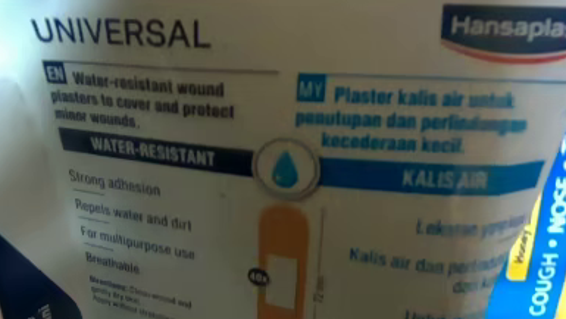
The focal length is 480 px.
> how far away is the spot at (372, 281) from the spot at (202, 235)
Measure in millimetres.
approx 23 mm
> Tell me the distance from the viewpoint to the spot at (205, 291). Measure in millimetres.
Estimated at 68 mm.
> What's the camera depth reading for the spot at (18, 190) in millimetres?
Roughly 63 mm.
